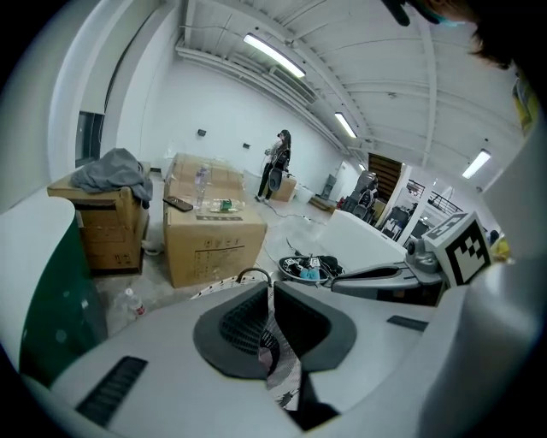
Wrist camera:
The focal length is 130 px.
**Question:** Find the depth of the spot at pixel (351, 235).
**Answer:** 4.9 feet.

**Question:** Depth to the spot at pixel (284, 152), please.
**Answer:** 6.9 feet.

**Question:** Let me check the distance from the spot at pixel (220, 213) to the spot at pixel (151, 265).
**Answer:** 2.0 feet.

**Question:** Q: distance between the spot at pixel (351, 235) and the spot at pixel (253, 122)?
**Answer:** 10.3 feet.

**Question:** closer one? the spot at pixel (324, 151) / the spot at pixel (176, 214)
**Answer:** The spot at pixel (176, 214).

